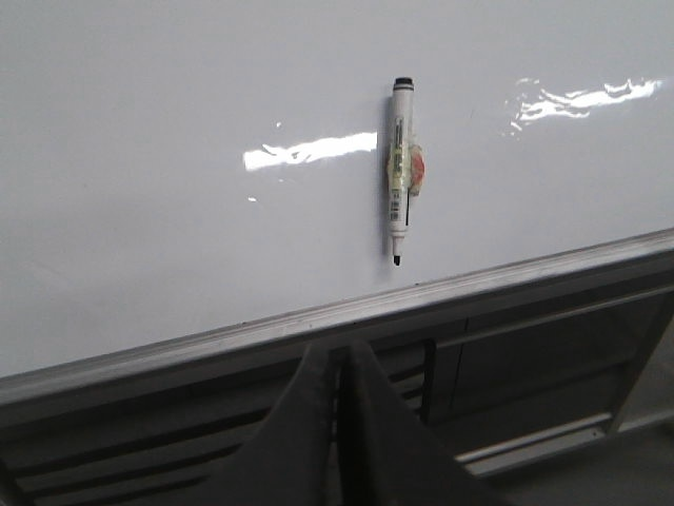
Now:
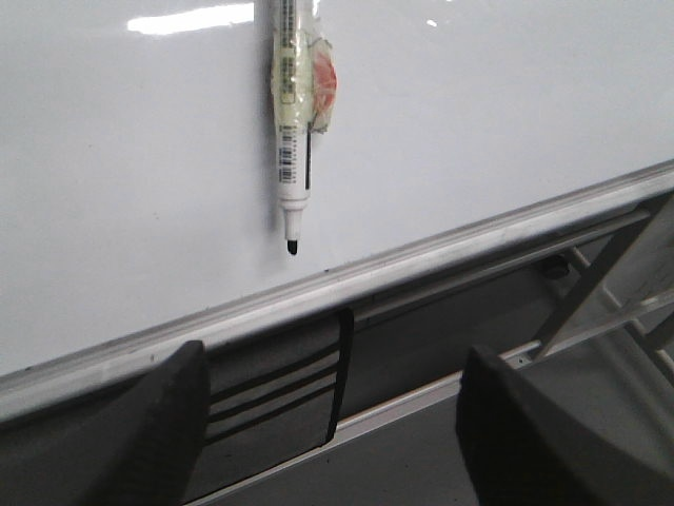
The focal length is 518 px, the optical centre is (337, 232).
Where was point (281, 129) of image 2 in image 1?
[393, 191]
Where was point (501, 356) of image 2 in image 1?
[574, 424]
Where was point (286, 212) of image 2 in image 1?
[394, 238]
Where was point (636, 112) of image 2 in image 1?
[636, 192]
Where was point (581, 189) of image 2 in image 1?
[599, 244]
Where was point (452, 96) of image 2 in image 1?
[497, 178]
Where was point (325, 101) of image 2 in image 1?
[418, 177]
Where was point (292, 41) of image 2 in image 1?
[400, 145]
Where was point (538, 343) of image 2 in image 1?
[609, 414]
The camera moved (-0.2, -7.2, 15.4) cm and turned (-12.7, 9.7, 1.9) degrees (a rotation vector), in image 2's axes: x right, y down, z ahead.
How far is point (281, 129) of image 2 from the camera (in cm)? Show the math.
Match in image 1: (393, 191)
Lens distortion: small
Without the rotation = (393, 191) rotated by (12.7, -9.7, -1.9) degrees = (302, 71)
Parallax in y = 71 - 129 = -58 px
Pixels from centre = 71 - 232 = -161 px
Depth = (focal length * move down - pixels from centre * move ahead) / parallax = (518 * (-7.2) - (-161) * 15.4) / (-58) = (-3729.6 - (-2479.4)) / (-58) = -1250.2 / (-58) = 21.6 cm
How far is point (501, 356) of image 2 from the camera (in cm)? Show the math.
Match in image 1: (574, 424)
Lens distortion: small
Without the rotation = (574, 424) rotated by (12.7, -9.7, -1.9) degrees = (469, 288)
Parallax in y = 288 - 356 = -68 px
Pixels from centre = 288 - 232 = 56 px
Depth = (focal length * move down - pixels from centre * move ahead) / parallax = (518 * (-7.2) - 56 * 15.4) / (-68) = (-3729.6 - 862.4) / (-68) = -4592 / (-68) = 67.5 cm
